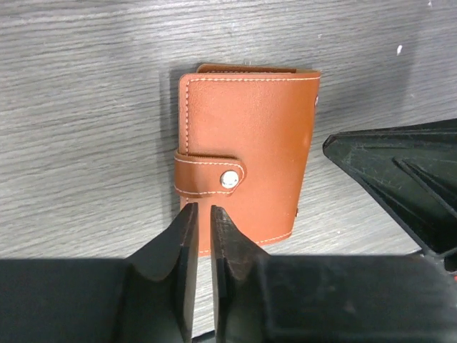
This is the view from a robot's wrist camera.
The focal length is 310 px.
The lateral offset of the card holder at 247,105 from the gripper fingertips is 2.2 cm to the right.
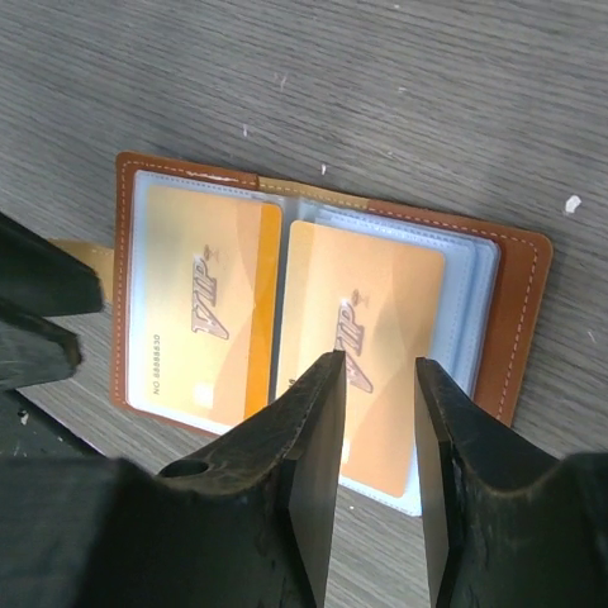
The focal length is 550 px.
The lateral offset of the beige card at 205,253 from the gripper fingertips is 6.1 cm to the left.
